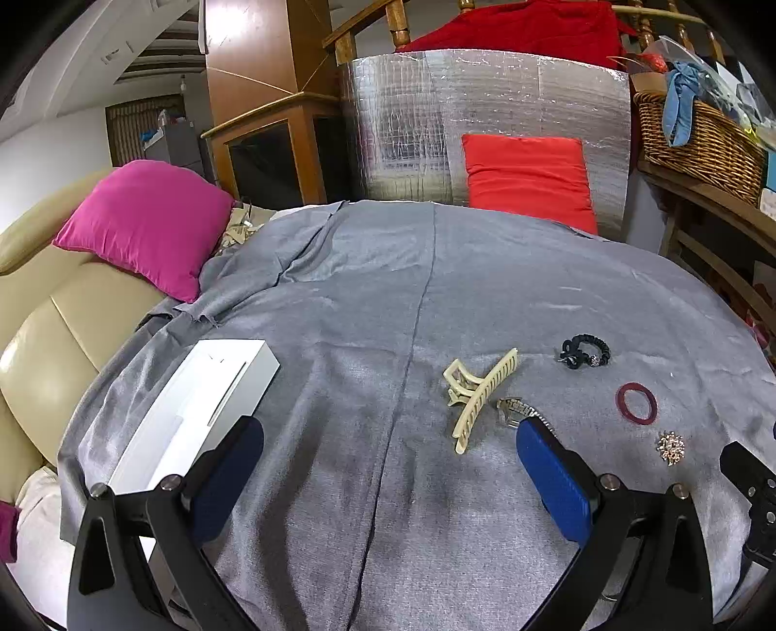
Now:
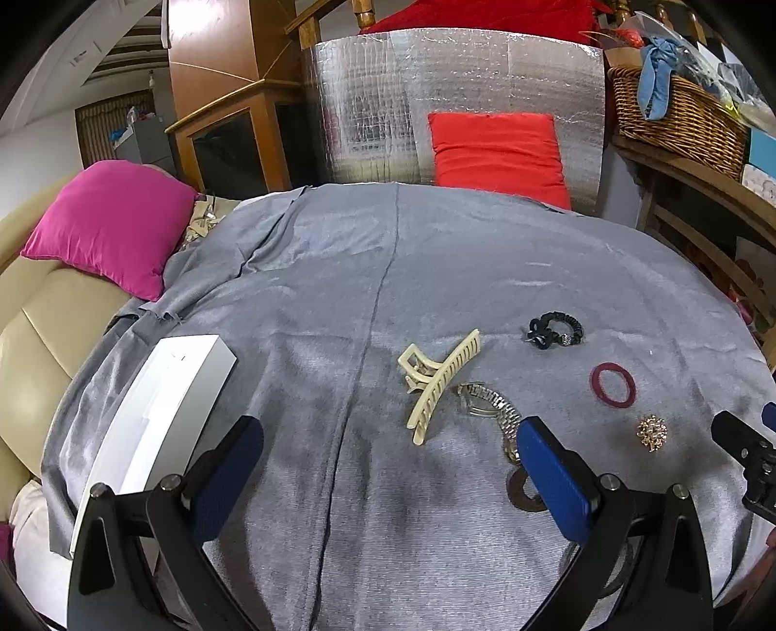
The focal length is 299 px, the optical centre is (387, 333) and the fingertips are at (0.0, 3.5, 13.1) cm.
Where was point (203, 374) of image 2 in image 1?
[248, 378]
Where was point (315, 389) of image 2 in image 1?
[361, 398]
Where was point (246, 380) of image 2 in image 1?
[290, 386]
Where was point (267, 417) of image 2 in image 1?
[313, 422]
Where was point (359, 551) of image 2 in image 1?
[402, 552]
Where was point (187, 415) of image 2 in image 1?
[230, 416]
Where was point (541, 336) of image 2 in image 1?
[573, 357]
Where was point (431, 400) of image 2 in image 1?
[474, 412]
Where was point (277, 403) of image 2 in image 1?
[323, 409]
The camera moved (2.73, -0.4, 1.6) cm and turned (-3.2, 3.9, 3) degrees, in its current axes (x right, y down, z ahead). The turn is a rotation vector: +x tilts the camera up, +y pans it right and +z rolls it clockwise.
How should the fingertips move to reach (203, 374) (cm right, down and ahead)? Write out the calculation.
Same point in image 1: (248, 378)
Lens distortion: too large to triangulate
Depth ≈ 26.6 cm
Right of the camera ≈ -19.0 cm
Down from the camera ≈ 4.3 cm
Offset = (right, down, depth) - fingertips = (-19.0, 4.3, 26.6) - (0.0, 3.5, 13.1) = (-19.0, 0.8, 13.5) cm
Would the fingertips close on that exact spot? no
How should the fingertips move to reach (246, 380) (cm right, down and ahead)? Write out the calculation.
Same point in image 1: (290, 386)
Lens distortion: too large to triangulate
Depth ≈ 30.7 cm
Right of the camera ≈ -15.8 cm
Down from the camera ≈ 5.3 cm
Offset = (right, down, depth) - fingertips = (-15.8, 5.3, 30.7) - (0.0, 3.5, 13.1) = (-15.8, 1.8, 17.6) cm
Would the fingertips close on that exact spot? no
